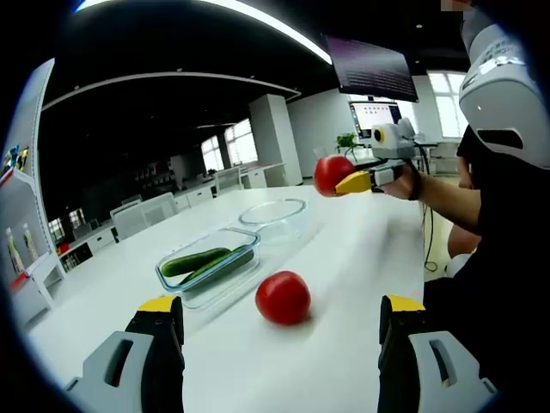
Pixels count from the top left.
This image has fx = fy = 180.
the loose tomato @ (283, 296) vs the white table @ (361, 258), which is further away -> the white table
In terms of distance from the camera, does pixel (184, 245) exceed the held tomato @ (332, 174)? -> yes
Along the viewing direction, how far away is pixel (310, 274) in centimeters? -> 28.1cm
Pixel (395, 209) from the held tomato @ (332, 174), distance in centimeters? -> 29.8cm
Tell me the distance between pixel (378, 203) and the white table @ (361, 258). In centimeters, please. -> 28.5cm
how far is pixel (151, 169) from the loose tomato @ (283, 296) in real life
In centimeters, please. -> 412.2cm
